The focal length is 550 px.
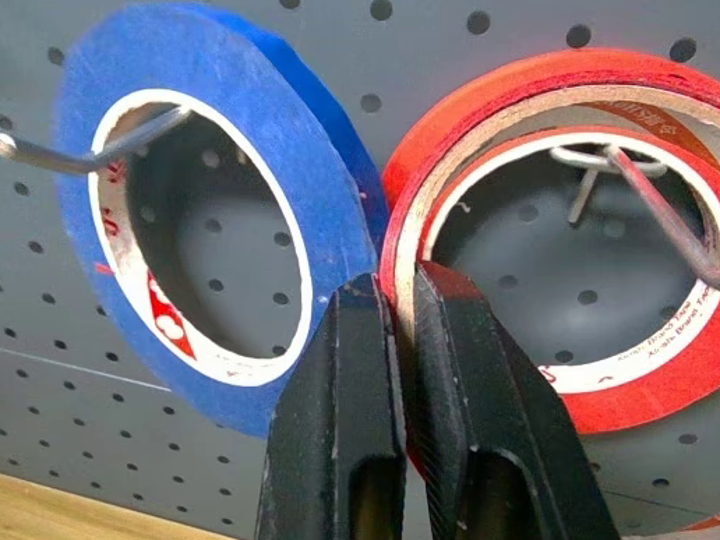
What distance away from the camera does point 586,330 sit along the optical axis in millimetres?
163

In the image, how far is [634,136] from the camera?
114 mm

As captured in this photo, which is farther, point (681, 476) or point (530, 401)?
point (681, 476)

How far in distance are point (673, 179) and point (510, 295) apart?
5.4cm

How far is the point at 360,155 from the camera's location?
0.116 meters

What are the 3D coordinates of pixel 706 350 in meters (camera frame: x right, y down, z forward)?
(0.090, 0.021, 0.145)

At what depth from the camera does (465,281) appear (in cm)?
8.7

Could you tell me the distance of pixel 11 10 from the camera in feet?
0.501

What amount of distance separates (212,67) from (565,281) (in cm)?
10.9

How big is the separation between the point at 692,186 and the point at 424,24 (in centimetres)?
7.0

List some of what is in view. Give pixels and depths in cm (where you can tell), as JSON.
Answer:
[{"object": "red tape", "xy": [574, 233], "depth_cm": 14.7}, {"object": "blue roll", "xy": [197, 197], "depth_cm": 16.6}, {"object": "wire hook", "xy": [684, 233]}]

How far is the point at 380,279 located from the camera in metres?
0.093

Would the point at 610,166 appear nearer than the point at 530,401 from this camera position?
No

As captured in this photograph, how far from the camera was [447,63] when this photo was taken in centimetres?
13.4

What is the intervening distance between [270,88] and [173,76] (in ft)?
0.085

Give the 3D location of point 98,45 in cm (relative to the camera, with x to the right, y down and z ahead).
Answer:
(-6.3, -5.5, 12.9)

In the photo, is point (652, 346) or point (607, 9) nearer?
point (607, 9)

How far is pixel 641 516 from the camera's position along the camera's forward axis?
0.674 feet
